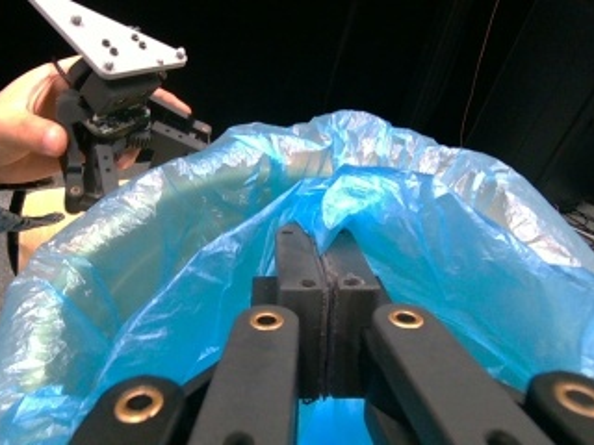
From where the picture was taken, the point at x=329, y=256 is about 3.8 inches away.
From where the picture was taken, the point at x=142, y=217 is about 7.1 inches away.
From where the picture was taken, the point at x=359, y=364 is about 3.2 inches away.
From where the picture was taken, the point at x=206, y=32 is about 47.5 inches away.
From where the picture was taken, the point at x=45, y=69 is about 10.5 inches away.
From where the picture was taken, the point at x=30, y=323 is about 5.4 inches away.
